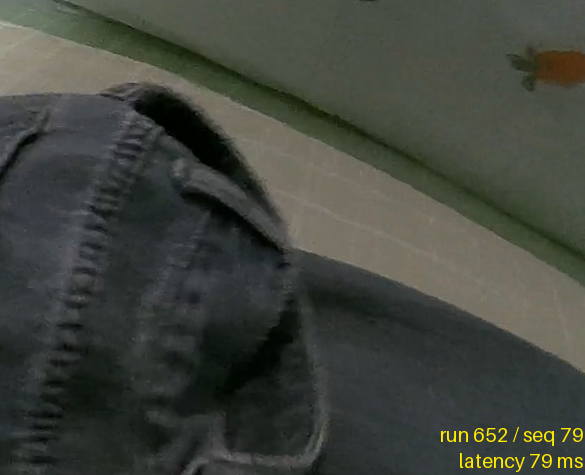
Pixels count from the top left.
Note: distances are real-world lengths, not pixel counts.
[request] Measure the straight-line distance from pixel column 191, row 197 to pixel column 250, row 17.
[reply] ~26 centimetres
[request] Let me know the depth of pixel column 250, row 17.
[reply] ~38 centimetres
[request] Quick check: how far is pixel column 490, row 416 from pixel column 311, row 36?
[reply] ~29 centimetres
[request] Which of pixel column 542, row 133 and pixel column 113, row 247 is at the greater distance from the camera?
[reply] Pixel column 542, row 133
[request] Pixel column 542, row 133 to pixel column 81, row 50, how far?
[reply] ~38 centimetres
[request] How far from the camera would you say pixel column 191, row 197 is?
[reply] ~18 centimetres
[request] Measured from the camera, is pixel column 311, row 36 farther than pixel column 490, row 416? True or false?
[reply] True
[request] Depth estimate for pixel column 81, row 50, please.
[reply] ~42 centimetres
